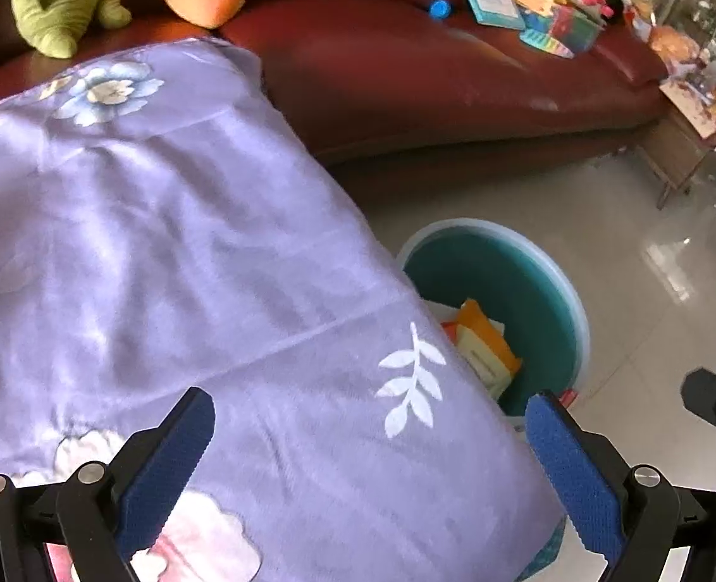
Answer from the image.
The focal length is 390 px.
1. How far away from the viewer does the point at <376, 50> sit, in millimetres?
619 mm
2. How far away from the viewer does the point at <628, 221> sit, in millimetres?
1281 mm
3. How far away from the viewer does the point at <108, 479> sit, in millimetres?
62 mm
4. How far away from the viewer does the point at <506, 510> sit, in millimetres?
208 mm
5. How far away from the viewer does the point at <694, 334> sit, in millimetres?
1041 mm
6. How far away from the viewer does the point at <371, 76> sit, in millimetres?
585 mm
